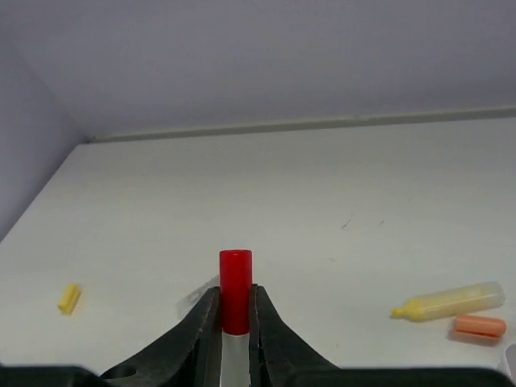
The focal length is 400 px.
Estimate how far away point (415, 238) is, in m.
0.447
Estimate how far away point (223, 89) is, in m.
0.669
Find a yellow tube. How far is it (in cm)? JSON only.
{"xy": [450, 298], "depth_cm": 38.0}
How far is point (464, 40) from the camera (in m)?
0.483
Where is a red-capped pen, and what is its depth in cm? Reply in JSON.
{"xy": [236, 280], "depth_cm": 14.1}
